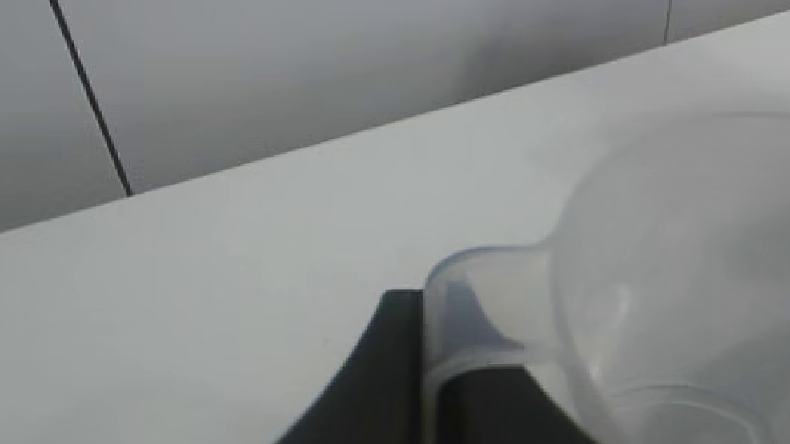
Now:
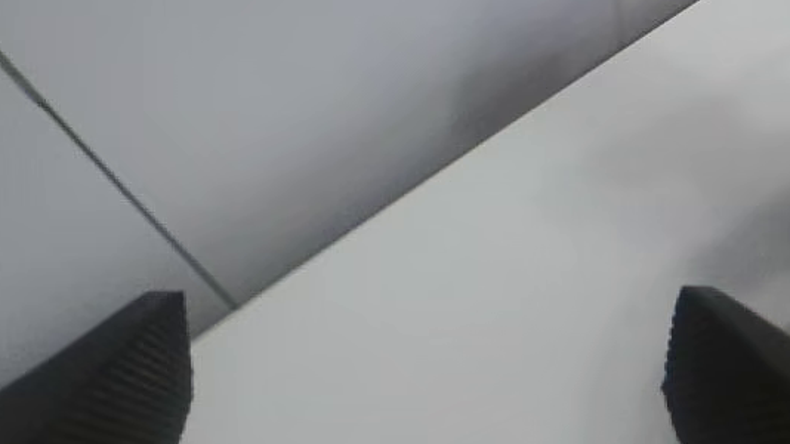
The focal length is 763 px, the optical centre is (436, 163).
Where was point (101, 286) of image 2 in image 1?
out of view
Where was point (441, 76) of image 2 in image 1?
[428, 18]
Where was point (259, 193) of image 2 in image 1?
[189, 72]
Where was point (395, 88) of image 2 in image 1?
[375, 9]
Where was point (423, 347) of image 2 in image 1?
[324, 256]
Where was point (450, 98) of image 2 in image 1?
[432, 50]
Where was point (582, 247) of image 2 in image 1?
[542, 197]
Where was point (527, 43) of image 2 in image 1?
[528, 22]
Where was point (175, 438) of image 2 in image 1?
on the gripper
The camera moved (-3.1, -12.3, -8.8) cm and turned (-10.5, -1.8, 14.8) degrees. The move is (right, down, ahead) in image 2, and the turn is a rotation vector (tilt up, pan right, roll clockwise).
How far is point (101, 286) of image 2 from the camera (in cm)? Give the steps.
Same point in image 1: out of view, so can't triangulate
Depth by eye: about 51.3 cm
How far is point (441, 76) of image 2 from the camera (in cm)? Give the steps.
Same point in image 1: (428, 18)
Lens distortion: small
Without the rotation = (428, 18) rotated by (10.5, 1.8, -14.8) degrees = (395, -128)
Disparity in y = -128 - 76 = -204 px
Pixels from centre = -128 - 163 = -291 px
Depth = (focal length * move down - pixels from centre * move ahead) / disparity = (763 * (-12.3) - (-291) * (-8.8)) / (-204) = (-9384.9 - 2560.8) / (-204) = -11945.7 / (-204) = 58.6 cm
